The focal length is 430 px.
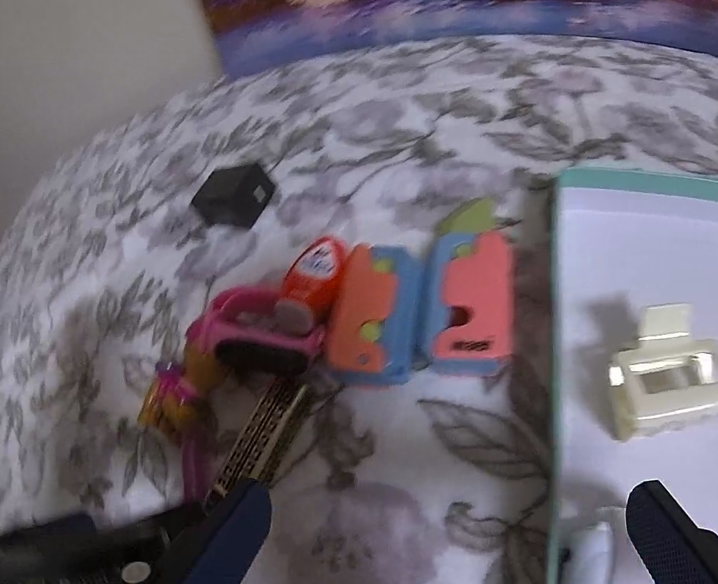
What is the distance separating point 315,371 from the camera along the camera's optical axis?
0.21 metres

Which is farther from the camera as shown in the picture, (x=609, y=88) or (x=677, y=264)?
(x=609, y=88)

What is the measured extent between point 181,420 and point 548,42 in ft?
1.42

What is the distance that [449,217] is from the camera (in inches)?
9.22

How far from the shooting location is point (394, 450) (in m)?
0.18

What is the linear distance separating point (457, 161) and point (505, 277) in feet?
0.36

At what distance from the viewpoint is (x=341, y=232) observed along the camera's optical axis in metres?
0.26

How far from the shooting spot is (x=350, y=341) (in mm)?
192

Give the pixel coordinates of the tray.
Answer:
[563,353]

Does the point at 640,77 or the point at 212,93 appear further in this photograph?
the point at 212,93

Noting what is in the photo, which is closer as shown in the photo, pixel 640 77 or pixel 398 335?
pixel 398 335

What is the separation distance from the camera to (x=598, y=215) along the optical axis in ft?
0.69

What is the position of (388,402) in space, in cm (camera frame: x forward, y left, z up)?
(19.2, -1.3, -5.0)

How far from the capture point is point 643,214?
20.1 centimetres

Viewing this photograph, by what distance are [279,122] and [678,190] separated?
326mm

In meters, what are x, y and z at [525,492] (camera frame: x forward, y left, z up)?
(0.150, -0.066, -0.081)

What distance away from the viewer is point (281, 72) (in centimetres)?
44.8

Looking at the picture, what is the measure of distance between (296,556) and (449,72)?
14.64 inches
